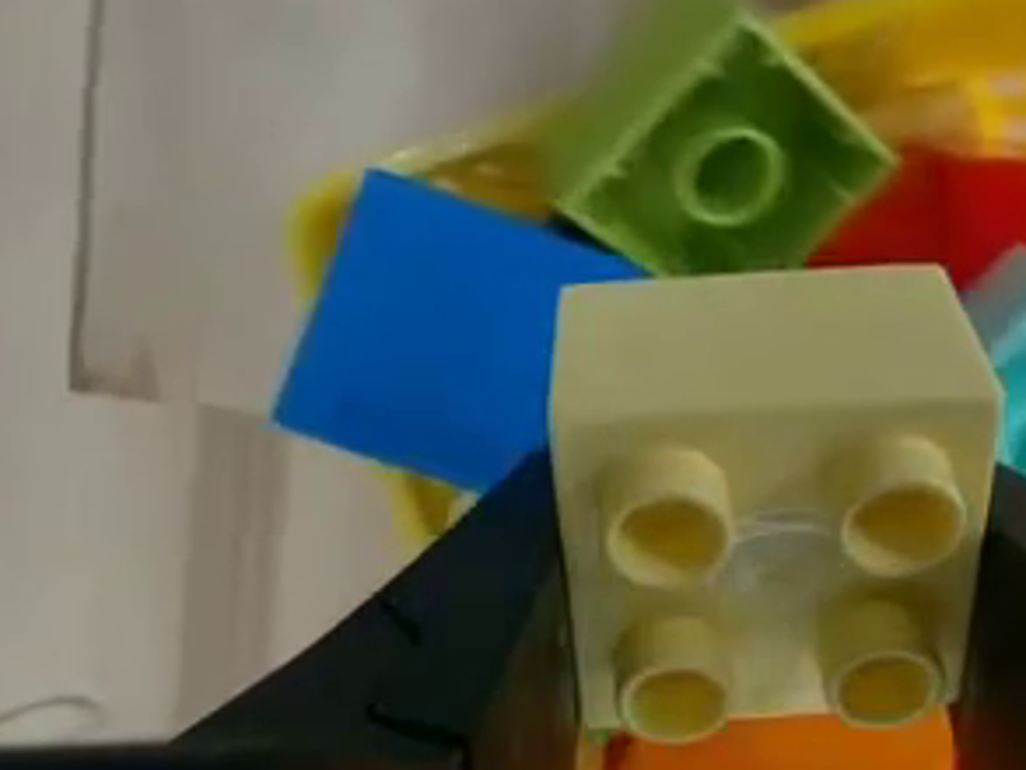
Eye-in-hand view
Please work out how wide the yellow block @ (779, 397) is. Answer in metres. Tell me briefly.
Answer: Around 0.031m across.
